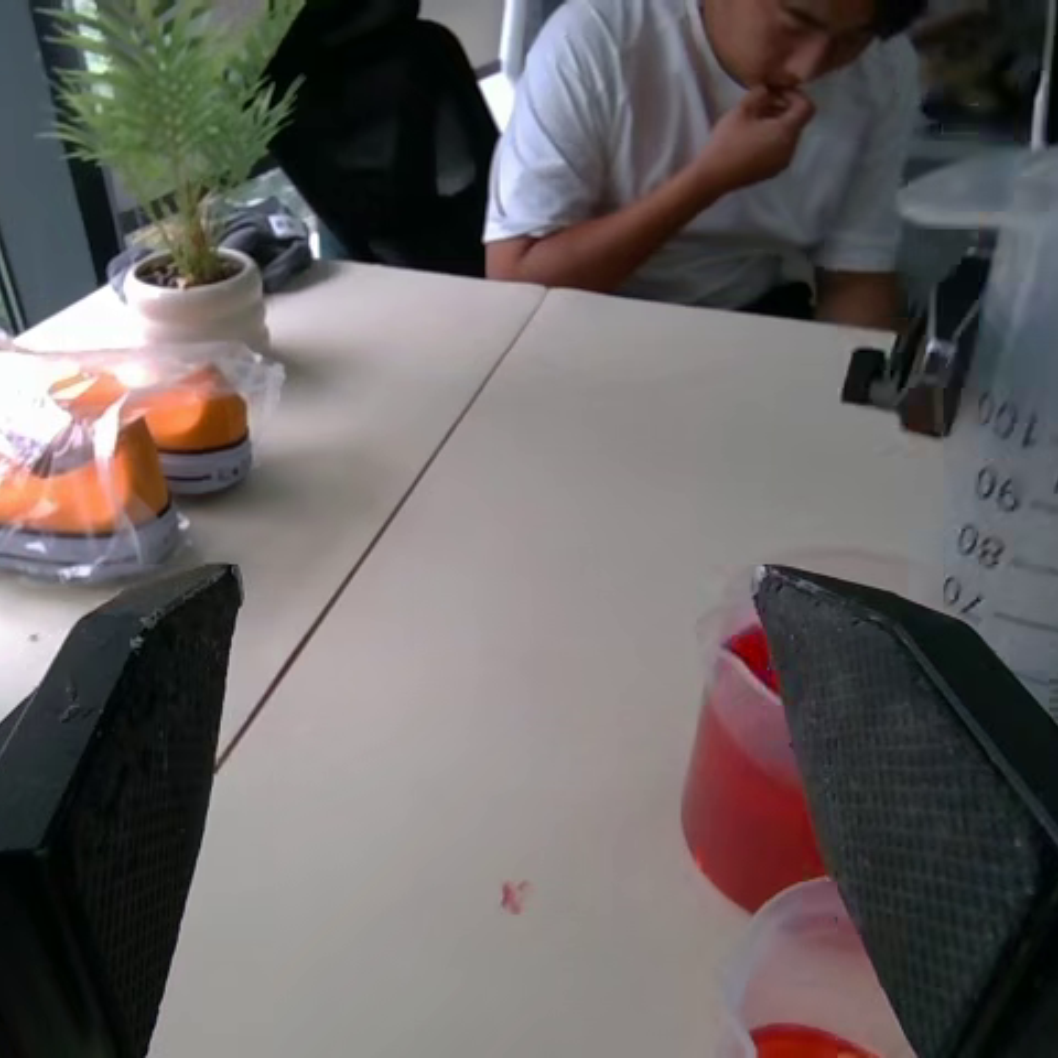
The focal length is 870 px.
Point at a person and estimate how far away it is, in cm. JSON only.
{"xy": [702, 133], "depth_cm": 93.2}
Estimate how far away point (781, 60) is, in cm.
83.6
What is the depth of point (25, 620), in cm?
42.1
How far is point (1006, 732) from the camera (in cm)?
6.4
